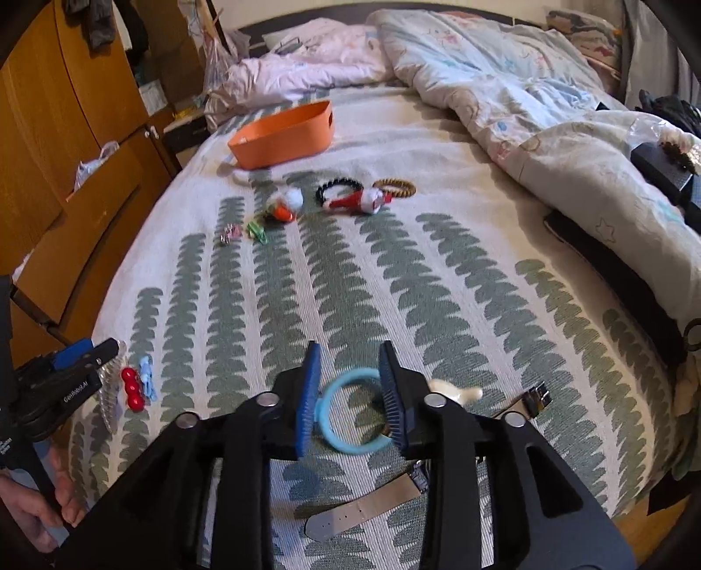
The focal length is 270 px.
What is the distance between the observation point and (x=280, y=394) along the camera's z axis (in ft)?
0.275

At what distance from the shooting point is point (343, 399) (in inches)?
7.40

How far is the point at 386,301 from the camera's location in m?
0.223

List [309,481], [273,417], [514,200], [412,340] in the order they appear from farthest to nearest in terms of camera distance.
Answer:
[514,200], [412,340], [309,481], [273,417]

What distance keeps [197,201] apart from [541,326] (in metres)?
0.528

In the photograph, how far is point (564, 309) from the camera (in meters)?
0.193

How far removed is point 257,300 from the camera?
0.268 meters

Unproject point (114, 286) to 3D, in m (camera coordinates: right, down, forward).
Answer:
(-0.399, 0.008, 0.340)

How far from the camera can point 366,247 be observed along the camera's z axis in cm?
26.3

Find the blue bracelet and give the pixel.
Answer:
(351,412)

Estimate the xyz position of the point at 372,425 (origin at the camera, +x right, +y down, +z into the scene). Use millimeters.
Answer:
(19, 103, 174)

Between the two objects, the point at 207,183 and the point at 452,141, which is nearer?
the point at 452,141

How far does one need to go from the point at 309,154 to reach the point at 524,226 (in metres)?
0.363

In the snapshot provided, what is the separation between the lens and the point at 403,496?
136mm

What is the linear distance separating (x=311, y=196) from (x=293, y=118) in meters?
0.276

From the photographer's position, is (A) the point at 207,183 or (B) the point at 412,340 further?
(A) the point at 207,183

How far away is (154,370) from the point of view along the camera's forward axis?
230mm

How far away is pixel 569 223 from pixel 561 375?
8.69 inches
